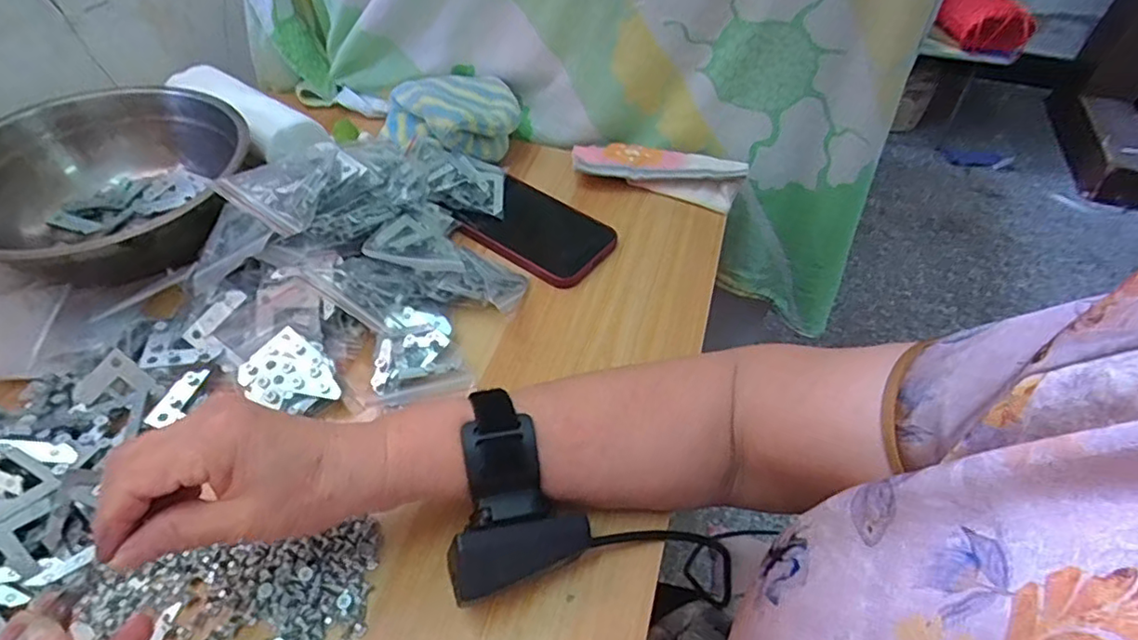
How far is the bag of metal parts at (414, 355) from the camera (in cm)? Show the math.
Opposite edges: (369, 380), (471, 380)
True size ≈ 6.8 cm
Size in pixels = 471 - 369 = 102 px
Focal length ≈ 600 px
Depth = focal length × true size / size in pixels = 600 × 6.8 / 102 = 40.0 cm
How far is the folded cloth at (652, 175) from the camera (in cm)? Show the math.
Opposite edges: (573, 148), (738, 189)
True size ≈ 15.0 cm
Size in pixels = √((738 - 573)² + (189 - 148)²) = 170 px
Depth = focal length × true size / size in pixels = 600 × 15.0 / 170 = 52.9 cm
